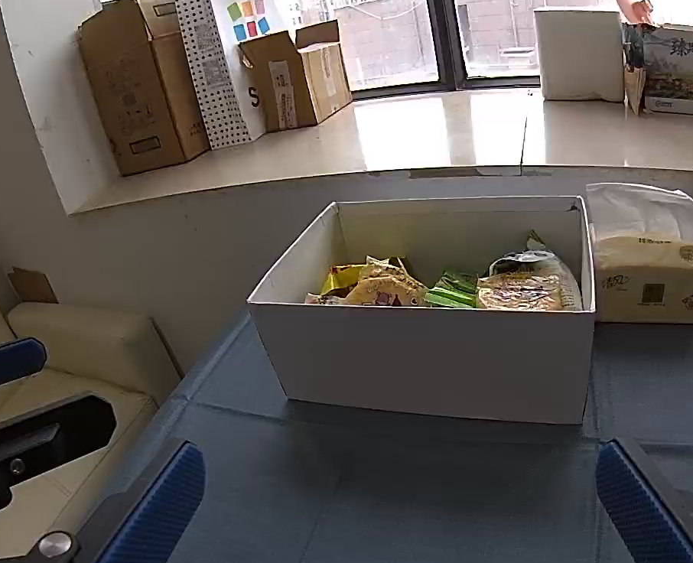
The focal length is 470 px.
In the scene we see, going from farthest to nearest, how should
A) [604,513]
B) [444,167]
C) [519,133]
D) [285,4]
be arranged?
1. [285,4]
2. [519,133]
3. [444,167]
4. [604,513]

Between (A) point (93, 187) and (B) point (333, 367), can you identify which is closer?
(B) point (333, 367)

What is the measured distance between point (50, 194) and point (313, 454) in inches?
34.50

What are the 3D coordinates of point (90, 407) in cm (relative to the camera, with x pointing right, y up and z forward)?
(-8.2, -3.8, 12.9)

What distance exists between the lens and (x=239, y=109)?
91.4 cm

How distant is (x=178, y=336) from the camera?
96.9 cm

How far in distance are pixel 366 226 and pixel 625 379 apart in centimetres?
33.6

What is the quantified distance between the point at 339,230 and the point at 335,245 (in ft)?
0.067

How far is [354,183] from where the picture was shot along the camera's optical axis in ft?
2.036

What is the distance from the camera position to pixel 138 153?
3.199 feet

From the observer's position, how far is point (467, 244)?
516mm

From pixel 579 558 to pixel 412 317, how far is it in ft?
0.710

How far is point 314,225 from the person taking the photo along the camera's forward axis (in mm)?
519

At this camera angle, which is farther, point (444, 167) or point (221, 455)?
point (444, 167)

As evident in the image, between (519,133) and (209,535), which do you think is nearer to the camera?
(209,535)

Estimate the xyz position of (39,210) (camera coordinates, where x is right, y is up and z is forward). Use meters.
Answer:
(-0.737, 0.176, 0.941)

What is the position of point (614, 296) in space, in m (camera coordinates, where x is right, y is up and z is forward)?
(0.268, -0.012, 0.418)

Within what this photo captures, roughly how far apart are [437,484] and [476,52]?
970mm

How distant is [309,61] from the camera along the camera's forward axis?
89.4 cm

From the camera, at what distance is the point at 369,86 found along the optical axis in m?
1.114

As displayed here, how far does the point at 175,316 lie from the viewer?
0.932 meters

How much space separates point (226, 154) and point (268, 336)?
0.604 meters

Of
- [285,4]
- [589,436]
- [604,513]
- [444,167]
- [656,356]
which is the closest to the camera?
[604,513]
